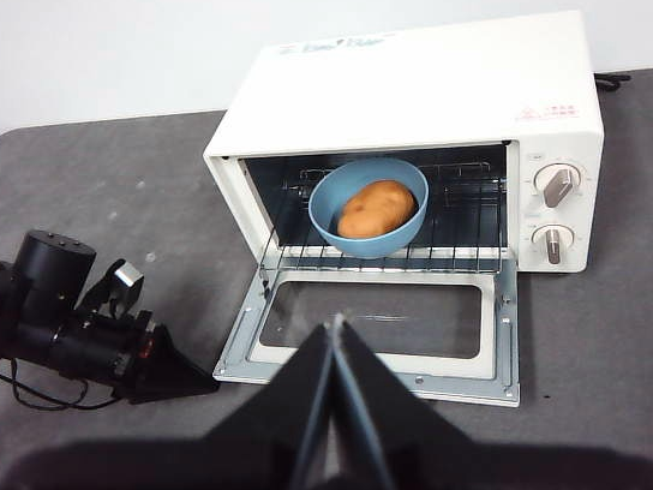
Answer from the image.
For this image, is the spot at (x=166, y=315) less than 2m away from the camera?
Yep
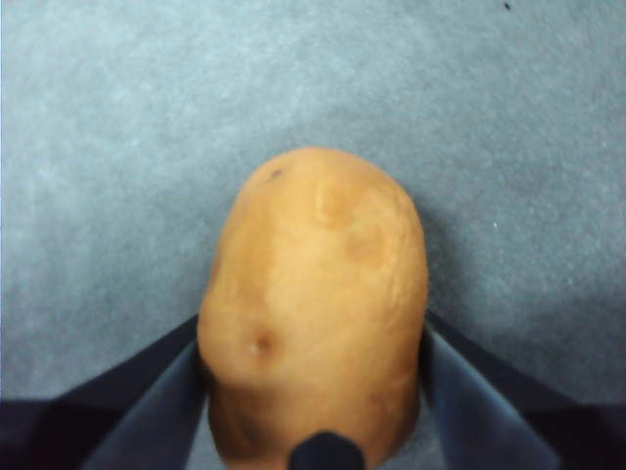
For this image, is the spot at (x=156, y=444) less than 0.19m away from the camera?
Yep
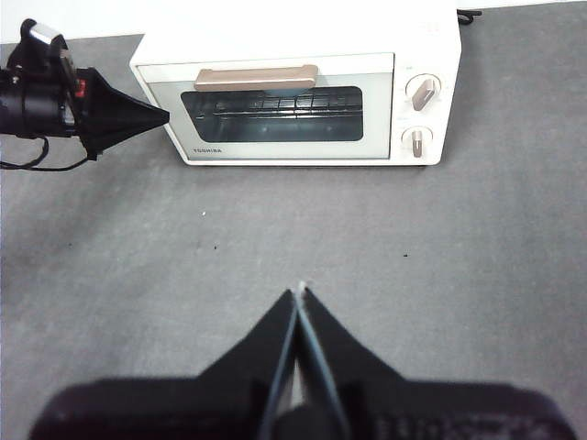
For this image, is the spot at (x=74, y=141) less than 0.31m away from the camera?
Nope
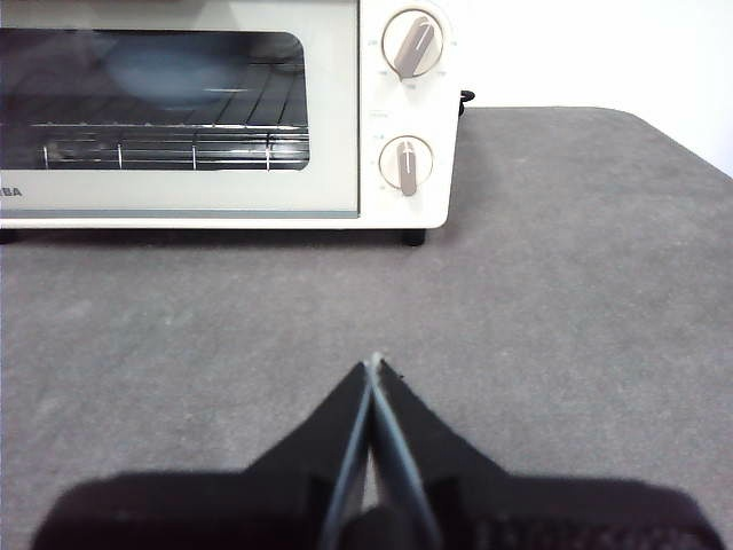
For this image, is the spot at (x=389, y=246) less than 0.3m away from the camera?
Nope
